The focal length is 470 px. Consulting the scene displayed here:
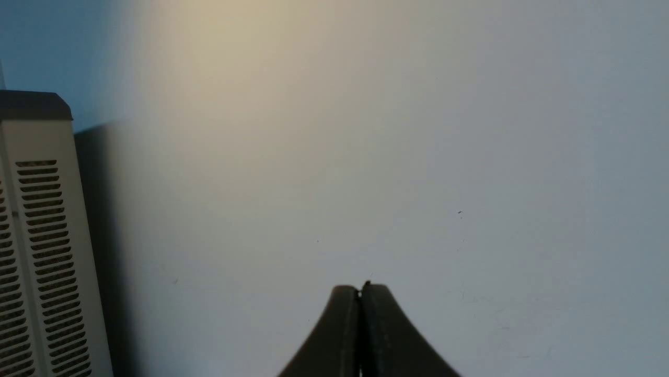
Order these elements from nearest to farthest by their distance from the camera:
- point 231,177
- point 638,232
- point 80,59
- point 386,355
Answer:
point 386,355 < point 638,232 < point 231,177 < point 80,59

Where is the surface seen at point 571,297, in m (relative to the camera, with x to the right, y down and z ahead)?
(0.283, 0.125, 0.595)

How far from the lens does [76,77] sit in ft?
3.743

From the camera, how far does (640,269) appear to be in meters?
0.542

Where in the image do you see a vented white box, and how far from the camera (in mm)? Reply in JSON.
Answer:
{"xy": [36, 236], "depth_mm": 1026}

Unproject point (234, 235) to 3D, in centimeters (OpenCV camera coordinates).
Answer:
(-21.3, 7.5, 92.0)

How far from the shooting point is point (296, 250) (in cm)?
83.7

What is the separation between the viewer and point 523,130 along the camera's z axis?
1.897 feet

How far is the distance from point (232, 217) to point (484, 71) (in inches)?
21.19

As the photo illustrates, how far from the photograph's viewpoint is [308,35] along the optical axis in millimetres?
732

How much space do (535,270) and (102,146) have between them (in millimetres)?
987

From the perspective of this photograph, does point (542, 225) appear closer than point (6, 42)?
Yes

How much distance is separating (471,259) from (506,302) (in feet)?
0.237

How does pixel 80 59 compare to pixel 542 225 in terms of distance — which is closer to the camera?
pixel 542 225

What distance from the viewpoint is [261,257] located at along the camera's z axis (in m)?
0.891

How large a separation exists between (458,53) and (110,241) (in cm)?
97.1

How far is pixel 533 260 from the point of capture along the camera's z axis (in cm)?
60.8

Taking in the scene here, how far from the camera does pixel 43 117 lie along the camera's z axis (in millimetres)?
1036
